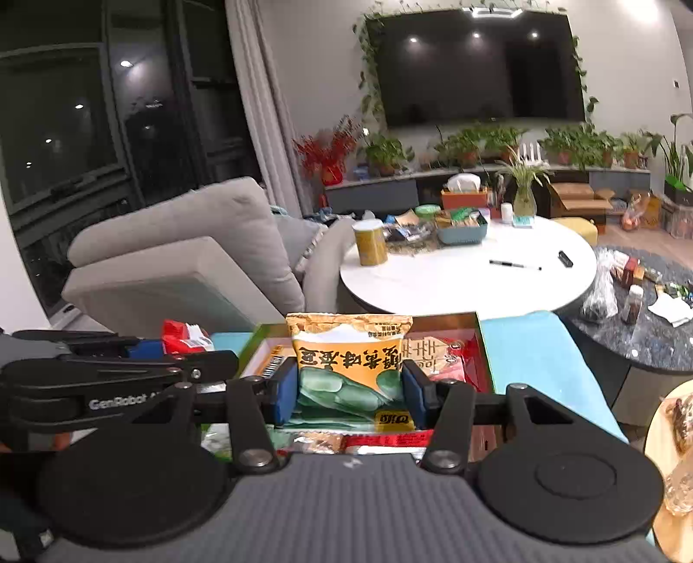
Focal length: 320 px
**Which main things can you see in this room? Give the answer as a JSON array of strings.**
["robot gripper", "snack packets", "box", "sofa", "white table", "television", "potted plants", "curtain", "window", "dark side table"]

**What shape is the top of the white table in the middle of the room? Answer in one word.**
Round

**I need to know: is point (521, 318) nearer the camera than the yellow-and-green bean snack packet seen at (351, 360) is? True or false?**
False

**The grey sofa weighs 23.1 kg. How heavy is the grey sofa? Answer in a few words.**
23.1 kg

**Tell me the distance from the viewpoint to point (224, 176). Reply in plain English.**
As far as I can tell, point (224, 176) is 6.6 feet from the camera.

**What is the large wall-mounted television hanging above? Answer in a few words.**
A cabinet with potted plants

